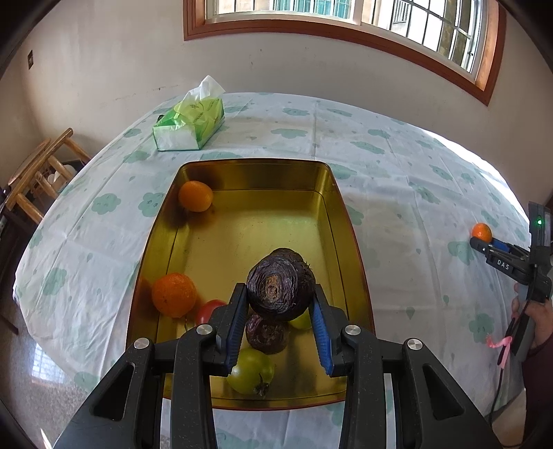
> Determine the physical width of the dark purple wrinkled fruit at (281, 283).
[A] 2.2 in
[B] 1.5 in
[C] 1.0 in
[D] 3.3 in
[B] 1.5 in
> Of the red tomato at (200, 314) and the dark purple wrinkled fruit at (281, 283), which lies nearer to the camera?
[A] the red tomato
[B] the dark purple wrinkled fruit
[B] the dark purple wrinkled fruit
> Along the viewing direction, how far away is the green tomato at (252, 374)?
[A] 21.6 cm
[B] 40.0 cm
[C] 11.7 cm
[C] 11.7 cm
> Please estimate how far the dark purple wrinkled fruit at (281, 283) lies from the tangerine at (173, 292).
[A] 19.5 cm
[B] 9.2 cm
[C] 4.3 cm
[B] 9.2 cm
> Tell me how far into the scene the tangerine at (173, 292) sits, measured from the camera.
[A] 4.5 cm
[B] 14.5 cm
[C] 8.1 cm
[B] 14.5 cm
